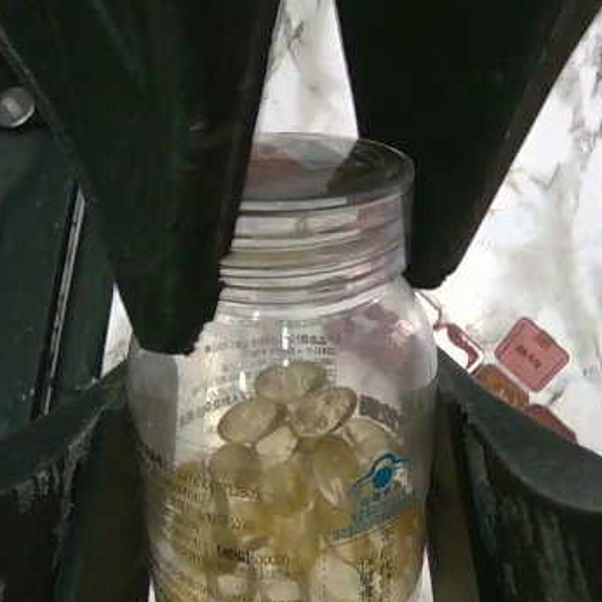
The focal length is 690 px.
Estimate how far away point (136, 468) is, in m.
0.111
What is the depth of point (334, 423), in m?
0.093
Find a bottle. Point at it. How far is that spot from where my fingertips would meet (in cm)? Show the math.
Where the fingertips would meet: at (291, 358), depth ≈ 14.9 cm
Bottle: at (286, 434), depth ≈ 9.2 cm
Ahead = object depth − fingertip depth = 9.2 − 14.9 = -5.7 cm
Right of the fingertips ≈ 0.2 cm
Down from the fingertips ≈ 0.3 cm
Straight-line distance = √(ahead² + right² + down²) = √((-5.7)² + 0.2² + 0.3²) = 5.7 cm
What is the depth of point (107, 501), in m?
0.097
